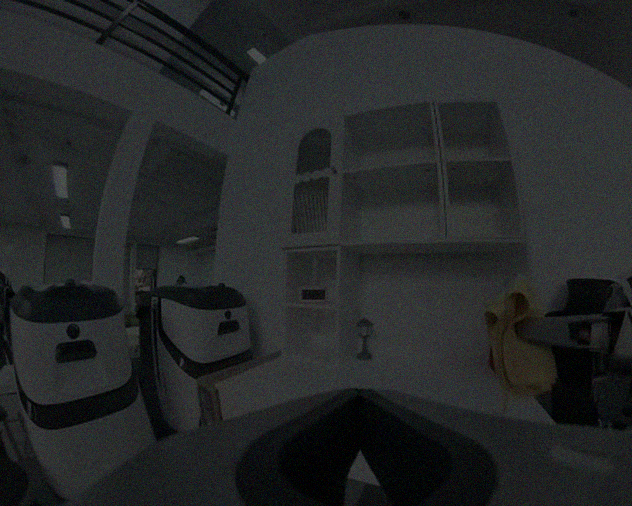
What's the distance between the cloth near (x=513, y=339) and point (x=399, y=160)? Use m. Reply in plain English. That's roughly 1.042 m.
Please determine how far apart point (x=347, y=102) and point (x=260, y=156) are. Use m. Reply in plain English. I'd say 0.779 m.
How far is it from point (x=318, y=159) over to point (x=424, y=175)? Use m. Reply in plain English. Around 0.478 m, point to point.
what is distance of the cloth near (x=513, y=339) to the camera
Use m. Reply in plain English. 0.169 m or so.
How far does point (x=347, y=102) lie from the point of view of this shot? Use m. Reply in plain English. It's roughly 1.283 m from the lens.
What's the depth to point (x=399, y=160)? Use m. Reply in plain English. Around 1.013 m.
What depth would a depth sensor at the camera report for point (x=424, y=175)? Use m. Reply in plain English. 0.828 m or so.
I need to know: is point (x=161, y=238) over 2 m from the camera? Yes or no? yes
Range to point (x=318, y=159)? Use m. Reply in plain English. Maybe 0.968 m.
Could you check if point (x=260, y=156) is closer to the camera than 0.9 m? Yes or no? no
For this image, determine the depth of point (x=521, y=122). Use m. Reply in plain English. About 0.692 m from the camera.
